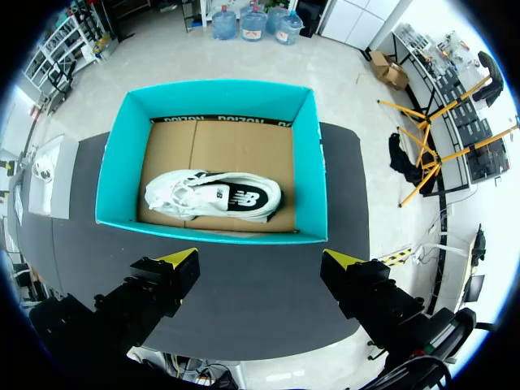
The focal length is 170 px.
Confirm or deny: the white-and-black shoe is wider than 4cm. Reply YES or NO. YES
